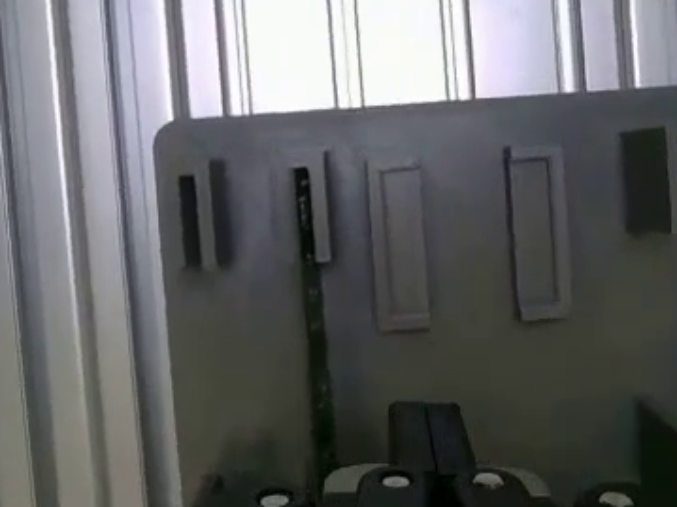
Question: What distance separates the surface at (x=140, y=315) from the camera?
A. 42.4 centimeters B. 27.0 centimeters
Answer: B. 27.0 centimeters

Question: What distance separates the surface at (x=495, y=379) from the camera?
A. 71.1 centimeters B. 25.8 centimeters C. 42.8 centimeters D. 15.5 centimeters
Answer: B. 25.8 centimeters

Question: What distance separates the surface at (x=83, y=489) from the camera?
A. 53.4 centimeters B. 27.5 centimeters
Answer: B. 27.5 centimeters

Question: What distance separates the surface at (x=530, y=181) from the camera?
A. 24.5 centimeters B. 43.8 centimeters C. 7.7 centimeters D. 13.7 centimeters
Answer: A. 24.5 centimeters

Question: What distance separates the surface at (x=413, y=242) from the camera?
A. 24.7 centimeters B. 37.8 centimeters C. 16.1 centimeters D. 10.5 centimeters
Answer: A. 24.7 centimeters

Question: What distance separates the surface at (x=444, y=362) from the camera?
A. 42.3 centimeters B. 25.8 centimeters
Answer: B. 25.8 centimeters

